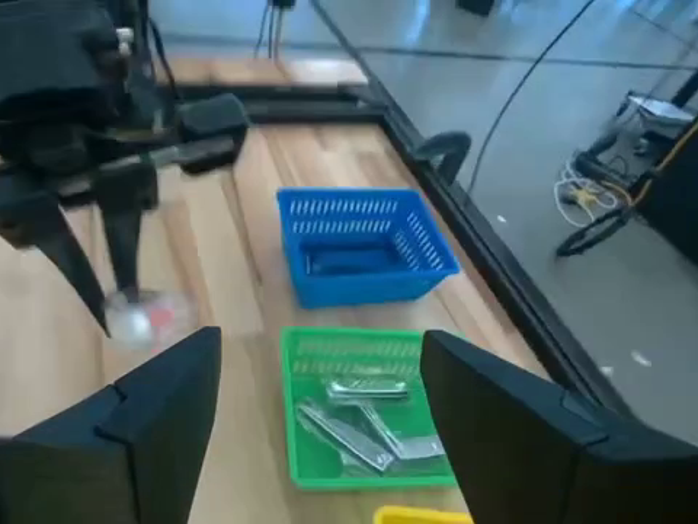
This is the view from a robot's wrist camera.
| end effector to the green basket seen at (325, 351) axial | 0.22 m |
